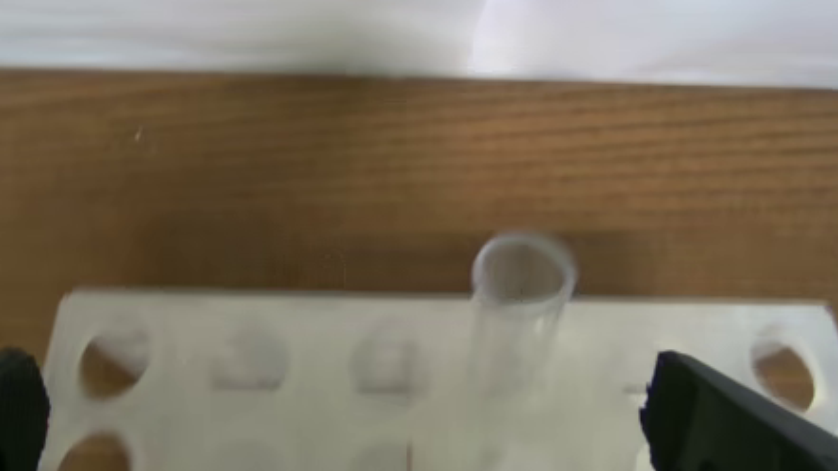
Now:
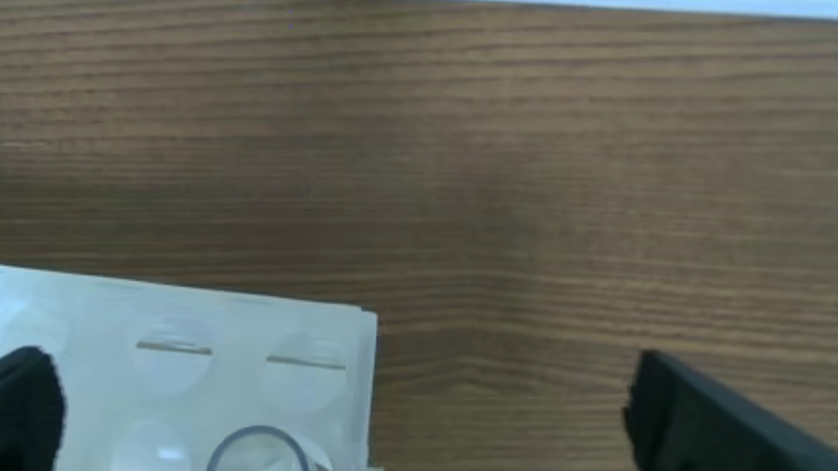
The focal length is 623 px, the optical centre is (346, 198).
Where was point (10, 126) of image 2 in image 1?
[304, 223]
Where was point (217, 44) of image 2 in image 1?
[495, 137]
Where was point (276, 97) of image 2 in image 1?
[565, 191]
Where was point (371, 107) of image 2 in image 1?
[665, 200]
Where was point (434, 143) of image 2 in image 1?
[740, 238]
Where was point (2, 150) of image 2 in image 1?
[301, 248]
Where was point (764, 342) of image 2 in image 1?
out of view
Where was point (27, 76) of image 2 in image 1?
[313, 172]
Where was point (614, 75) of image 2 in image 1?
out of view
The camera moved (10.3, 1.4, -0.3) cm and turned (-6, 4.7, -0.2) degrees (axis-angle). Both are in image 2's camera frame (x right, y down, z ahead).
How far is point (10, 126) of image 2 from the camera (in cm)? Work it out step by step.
In image 1: (304, 223)
Lens distortion: small
With the camera's turn undone = (304, 223) rotated by (6, -4.7, 0.2) degrees = (252, 157)
Parallax in x = 252 - 10 = 242 px
Pixels from centre = 252 - 346 = -94 px
Depth = (focal length * move right - pixels from centre * move ahead) / parallax = (623 * 10.3 - (-94) * (-0.3)) / 242 = (6416.9 - 28.2) / 242 = 6388.7 / 242 = 26.4 cm
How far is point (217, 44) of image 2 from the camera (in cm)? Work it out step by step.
In image 1: (495, 137)
Lens distortion: small
With the camera's turn undone = (495, 137) rotated by (6, -4.7, 0.2) degrees = (444, 72)
Parallax in x = 444 - 217 = 227 px
Pixels from centre = 444 - 346 = 98 px
Depth = (focal length * move right - pixels from centre * move ahead) / parallax = (623 * 10.3 - 98 * (-0.3)) / 227 = (6416.9 - (-29.4)) / 227 = 6446.3 / 227 = 28.4 cm
